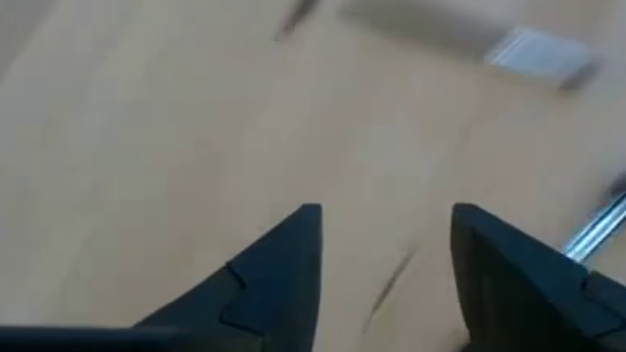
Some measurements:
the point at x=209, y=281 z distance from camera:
7.1 cm
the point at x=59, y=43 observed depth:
28.4 cm
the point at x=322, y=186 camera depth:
25.7 cm
